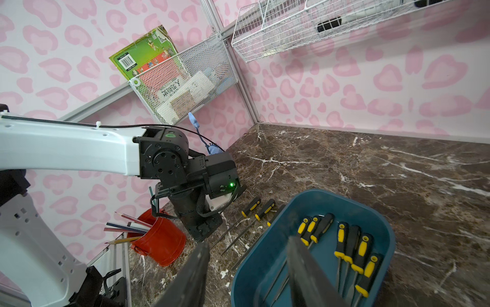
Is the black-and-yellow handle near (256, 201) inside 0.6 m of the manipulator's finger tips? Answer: yes
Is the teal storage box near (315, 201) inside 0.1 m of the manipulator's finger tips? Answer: no
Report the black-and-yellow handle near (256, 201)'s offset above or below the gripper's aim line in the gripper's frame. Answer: 0.224 m down
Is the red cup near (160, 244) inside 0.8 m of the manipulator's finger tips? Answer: yes
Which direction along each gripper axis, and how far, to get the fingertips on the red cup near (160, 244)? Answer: 0.212 m left; 0.291 m down; 0.225 m forward
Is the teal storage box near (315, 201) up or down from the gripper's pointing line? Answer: down
